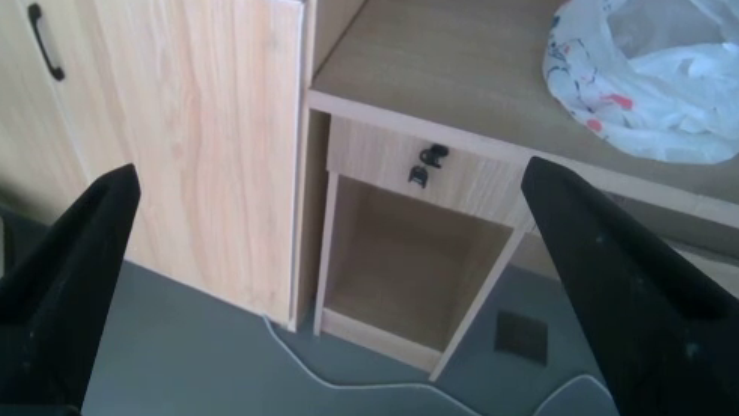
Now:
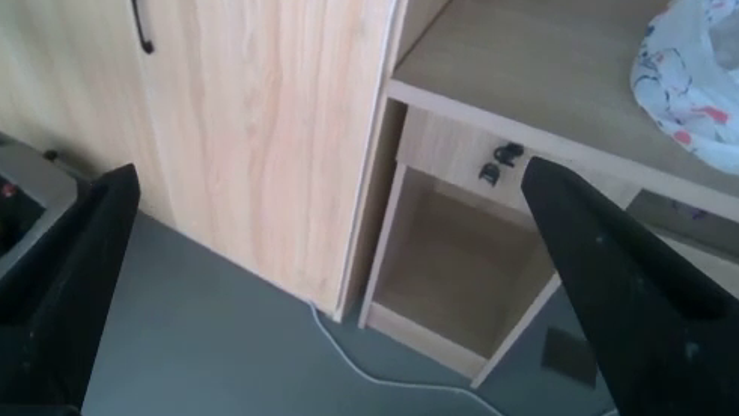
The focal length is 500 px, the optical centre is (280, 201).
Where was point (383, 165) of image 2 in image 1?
[314, 175]
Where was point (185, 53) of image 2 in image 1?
[98, 77]
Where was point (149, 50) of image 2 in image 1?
[59, 77]
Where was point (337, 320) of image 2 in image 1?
[292, 330]
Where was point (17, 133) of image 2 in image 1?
out of view
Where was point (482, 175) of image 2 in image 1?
[411, 178]
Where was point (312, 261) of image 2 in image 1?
[258, 275]
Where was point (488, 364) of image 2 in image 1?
[443, 356]
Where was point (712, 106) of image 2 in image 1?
[618, 93]
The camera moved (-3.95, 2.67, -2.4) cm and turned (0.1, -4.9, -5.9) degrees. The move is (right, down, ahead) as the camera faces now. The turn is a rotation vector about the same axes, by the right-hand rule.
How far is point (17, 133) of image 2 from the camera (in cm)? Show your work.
Same point in image 1: out of view, so can't triangulate
Depth by eye ~ 144.1 cm
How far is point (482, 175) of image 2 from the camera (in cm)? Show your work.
Same point in image 1: (411, 178)
Lens distortion: small
Without the rotation = (411, 178) rotated by (-0.1, 4.9, 5.9) degrees = (459, 194)
Parallax in x = 459 - 482 = -23 px
Pixels from centre = 459 - 280 = 179 px
Depth = (focal length * move right - pixels from centre * move ahead) / parallax = (500 * (-3.95) - 179 * (-2.4)) / (-23) = (-1975 - (-429.6)) / (-23) = -1545.4 / (-23) = 67.2 cm
